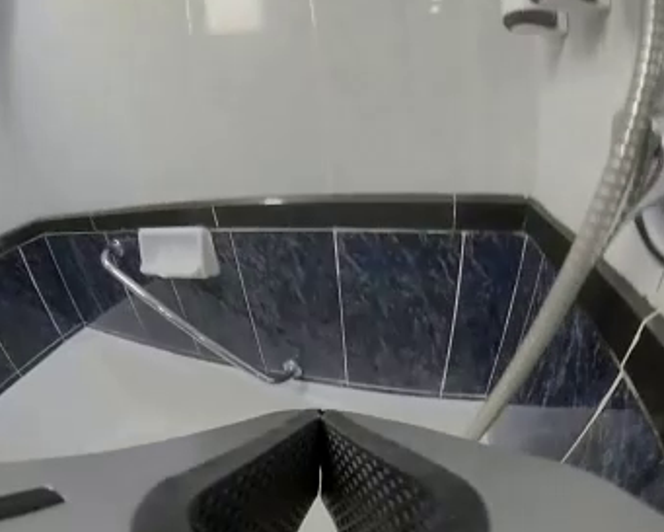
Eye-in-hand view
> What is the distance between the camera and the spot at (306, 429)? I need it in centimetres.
9.8
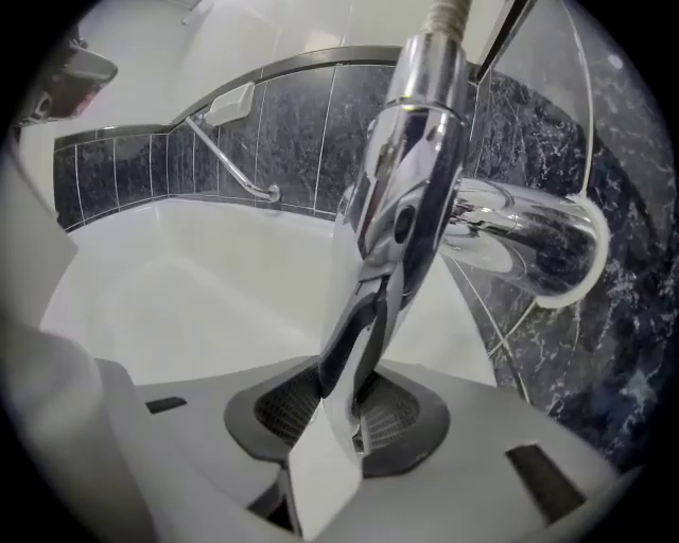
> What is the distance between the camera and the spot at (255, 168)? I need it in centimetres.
42.1
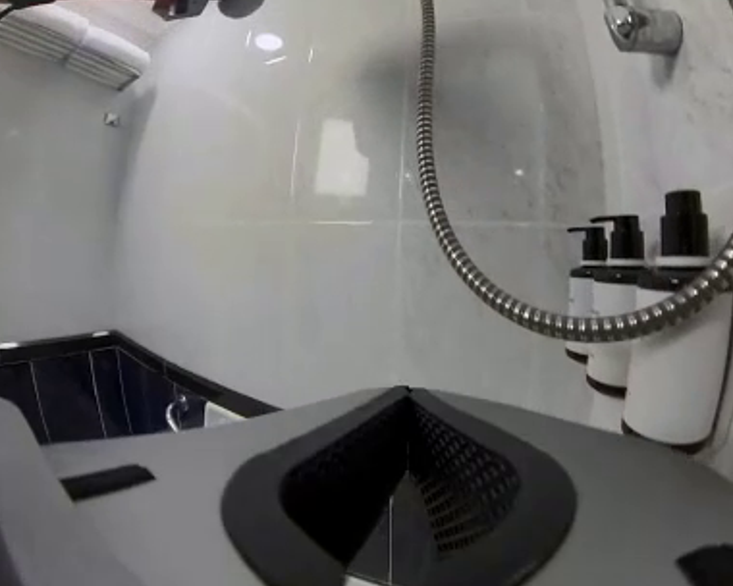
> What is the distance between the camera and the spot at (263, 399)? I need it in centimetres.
66.9
